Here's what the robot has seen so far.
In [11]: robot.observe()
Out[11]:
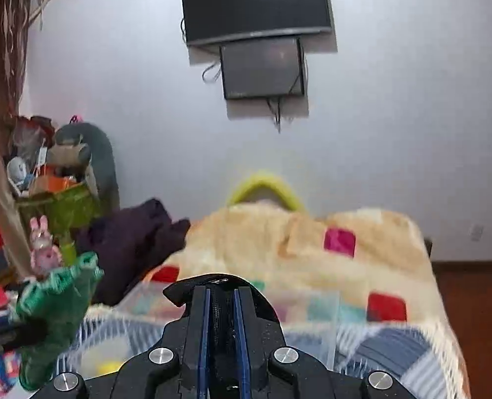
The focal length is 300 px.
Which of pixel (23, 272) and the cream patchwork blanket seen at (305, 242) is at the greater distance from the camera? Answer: pixel (23, 272)
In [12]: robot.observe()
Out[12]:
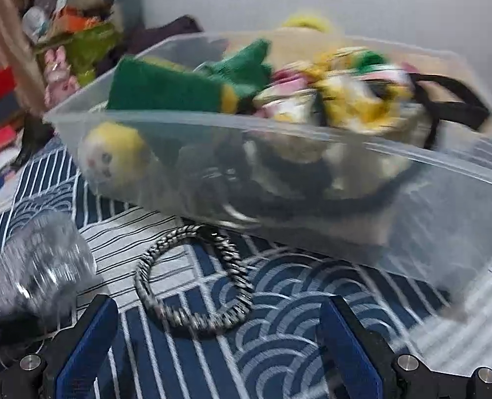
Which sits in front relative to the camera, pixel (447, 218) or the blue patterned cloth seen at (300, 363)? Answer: pixel (447, 218)
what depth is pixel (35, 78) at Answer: 1.3 m
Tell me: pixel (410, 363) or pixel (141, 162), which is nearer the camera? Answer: pixel (410, 363)
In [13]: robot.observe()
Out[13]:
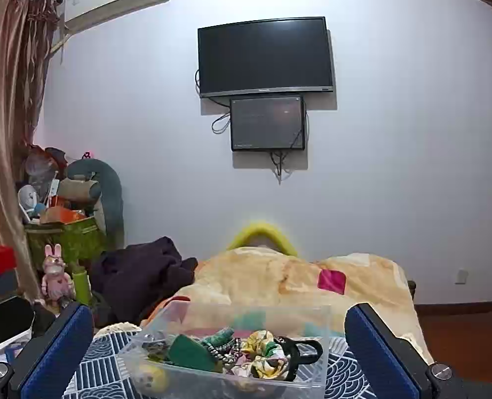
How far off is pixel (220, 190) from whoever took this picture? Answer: 1.8 m
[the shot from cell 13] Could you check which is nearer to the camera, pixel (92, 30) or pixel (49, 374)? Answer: pixel (49, 374)
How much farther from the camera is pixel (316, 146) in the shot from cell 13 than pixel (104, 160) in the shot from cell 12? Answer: 1.5 m
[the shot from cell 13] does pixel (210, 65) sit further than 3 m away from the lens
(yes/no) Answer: no
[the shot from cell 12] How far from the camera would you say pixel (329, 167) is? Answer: 0.1 m
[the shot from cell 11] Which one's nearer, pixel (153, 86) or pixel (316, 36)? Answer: pixel (316, 36)
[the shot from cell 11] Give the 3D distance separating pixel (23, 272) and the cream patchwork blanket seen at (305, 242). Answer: 1.7 m
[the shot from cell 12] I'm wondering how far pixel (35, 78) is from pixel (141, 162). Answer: 1.8 m
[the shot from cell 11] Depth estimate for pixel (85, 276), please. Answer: 0.2 m
